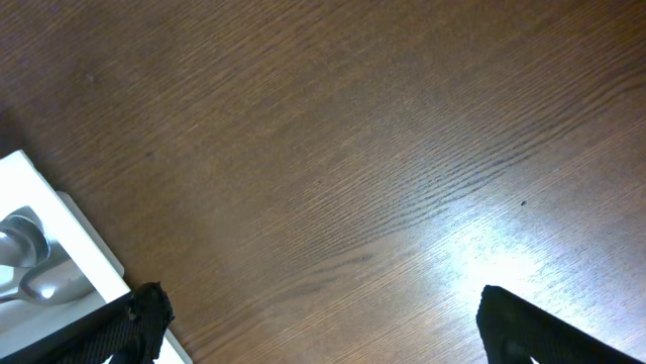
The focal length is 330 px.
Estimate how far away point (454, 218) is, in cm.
28.0
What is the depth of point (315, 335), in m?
0.294
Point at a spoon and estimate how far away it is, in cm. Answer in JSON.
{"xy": [55, 283], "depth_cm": 24.8}
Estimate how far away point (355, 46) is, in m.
0.247
